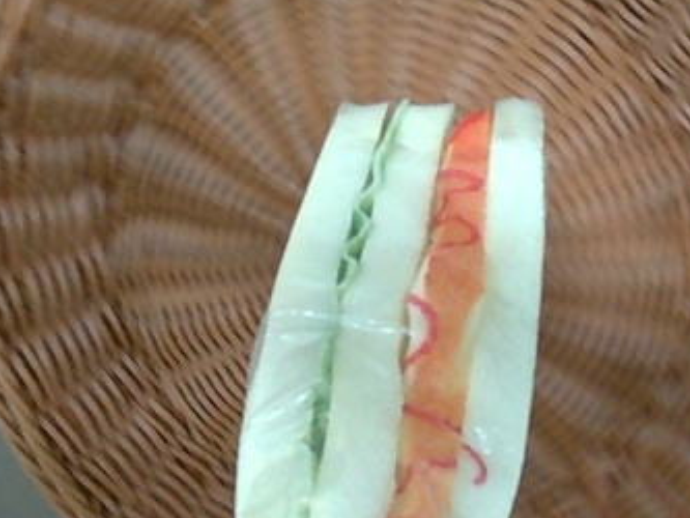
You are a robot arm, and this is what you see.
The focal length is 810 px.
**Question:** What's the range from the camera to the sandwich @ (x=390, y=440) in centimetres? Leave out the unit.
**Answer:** 12.8

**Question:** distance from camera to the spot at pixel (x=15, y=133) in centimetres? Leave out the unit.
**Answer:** 28.2

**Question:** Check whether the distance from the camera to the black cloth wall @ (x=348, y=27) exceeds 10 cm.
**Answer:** Black cloth wall not visible

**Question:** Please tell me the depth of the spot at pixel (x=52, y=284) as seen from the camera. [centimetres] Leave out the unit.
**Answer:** 30.3

